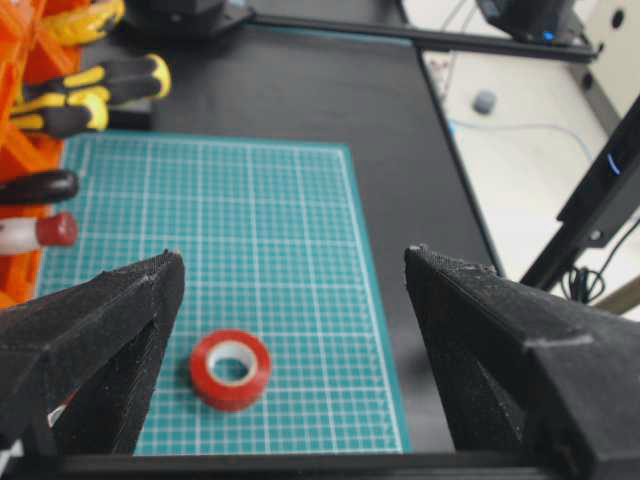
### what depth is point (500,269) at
614 millimeters.

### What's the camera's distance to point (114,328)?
115 millimeters.

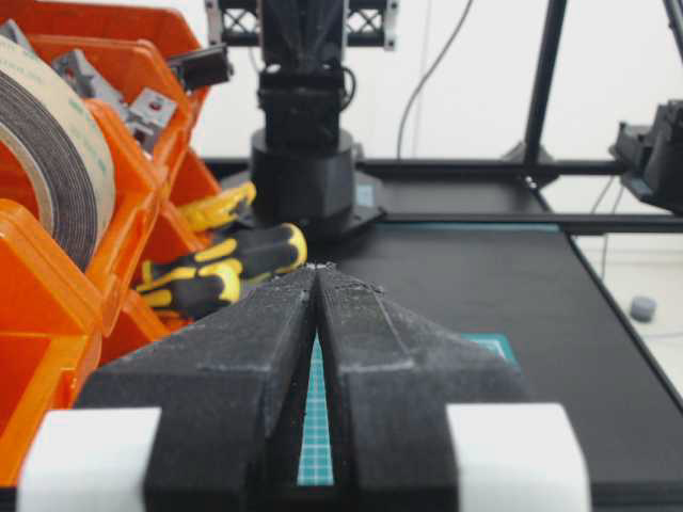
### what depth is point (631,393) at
90 millimeters.

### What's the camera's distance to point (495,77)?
1984 millimeters.

